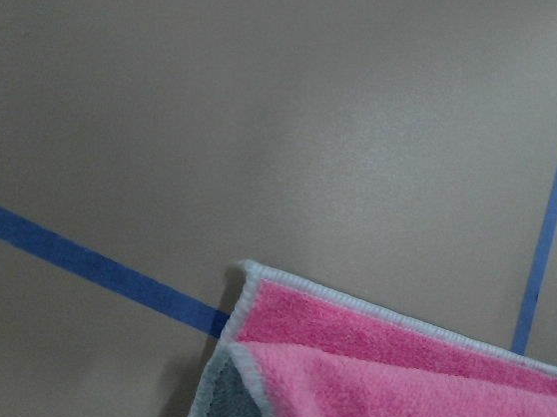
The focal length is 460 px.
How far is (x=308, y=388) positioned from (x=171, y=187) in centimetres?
9.4

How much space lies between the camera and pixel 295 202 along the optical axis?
0.207m

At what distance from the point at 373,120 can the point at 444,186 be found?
0.051 meters

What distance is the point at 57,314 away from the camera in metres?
0.168

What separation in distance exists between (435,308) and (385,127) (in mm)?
93

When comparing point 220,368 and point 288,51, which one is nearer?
point 220,368

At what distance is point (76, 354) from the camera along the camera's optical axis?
16.8cm

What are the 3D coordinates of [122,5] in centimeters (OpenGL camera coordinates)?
(-6.4, 8.3, -19.1)

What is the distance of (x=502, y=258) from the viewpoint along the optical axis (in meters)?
0.243

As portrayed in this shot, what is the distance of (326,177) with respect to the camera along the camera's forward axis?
214 millimetres

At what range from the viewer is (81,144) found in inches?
7.03

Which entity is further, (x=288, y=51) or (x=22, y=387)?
(x=288, y=51)

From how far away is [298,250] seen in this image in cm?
20.4

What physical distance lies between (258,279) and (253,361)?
0.037m

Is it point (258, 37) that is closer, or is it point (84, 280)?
point (84, 280)

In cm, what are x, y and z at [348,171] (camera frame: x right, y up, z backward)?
(3.3, 1.8, -21.8)

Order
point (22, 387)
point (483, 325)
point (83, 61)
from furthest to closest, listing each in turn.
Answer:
point (483, 325)
point (83, 61)
point (22, 387)

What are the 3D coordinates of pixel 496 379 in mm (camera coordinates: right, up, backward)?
(110, -86, -229)

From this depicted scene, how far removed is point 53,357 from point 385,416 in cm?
12.5

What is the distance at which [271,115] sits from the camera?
8.19 inches

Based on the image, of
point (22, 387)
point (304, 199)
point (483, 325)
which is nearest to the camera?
point (22, 387)

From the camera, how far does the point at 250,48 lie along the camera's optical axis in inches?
8.22

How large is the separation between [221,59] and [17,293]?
0.122m
